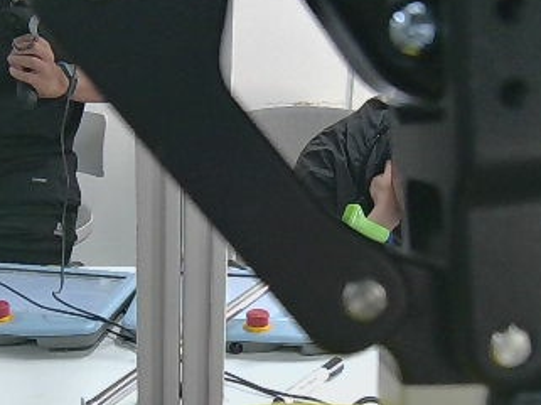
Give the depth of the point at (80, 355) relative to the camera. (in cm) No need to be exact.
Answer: Around 95cm.
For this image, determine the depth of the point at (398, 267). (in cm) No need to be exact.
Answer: The point at (398, 267) sits about 10cm away.
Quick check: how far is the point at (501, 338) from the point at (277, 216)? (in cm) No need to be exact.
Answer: It comes to 3cm.
